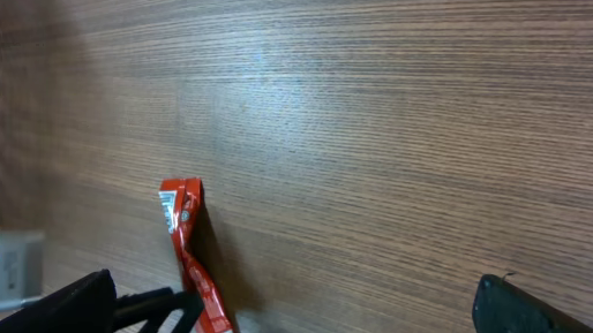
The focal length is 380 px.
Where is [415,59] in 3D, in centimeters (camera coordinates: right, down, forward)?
(6.7, -6.0, 20.8)

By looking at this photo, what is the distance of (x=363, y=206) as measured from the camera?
0.752 feet

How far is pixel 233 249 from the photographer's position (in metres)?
0.28

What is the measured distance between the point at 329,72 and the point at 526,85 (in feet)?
0.35

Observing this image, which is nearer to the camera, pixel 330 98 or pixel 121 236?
pixel 330 98

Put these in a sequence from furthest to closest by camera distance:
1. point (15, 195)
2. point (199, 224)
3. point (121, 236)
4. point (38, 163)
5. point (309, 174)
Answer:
point (15, 195), point (38, 163), point (121, 236), point (199, 224), point (309, 174)

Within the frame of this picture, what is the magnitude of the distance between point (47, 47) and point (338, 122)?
0.31 metres

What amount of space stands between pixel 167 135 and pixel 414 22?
0.20 meters

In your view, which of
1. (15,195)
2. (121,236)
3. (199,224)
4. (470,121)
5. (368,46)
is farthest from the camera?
(15,195)

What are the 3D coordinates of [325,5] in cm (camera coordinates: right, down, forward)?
(1.8, -10.0, 22.9)

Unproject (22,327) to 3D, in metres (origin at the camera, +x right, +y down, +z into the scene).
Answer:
(-0.048, 0.028, 0.065)

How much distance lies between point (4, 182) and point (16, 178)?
0.086 feet

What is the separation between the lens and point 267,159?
25.7 centimetres

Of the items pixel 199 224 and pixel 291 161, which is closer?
pixel 291 161

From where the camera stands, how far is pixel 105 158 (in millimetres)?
332

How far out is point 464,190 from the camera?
0.667 feet

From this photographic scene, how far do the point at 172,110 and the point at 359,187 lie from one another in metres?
0.16

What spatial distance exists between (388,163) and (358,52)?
69 mm

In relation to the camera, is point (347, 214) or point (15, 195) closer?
point (347, 214)

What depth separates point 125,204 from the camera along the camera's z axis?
32.5cm

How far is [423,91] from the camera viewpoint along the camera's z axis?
208 mm

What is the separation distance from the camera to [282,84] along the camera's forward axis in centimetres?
24.7

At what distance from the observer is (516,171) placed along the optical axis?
0.19m
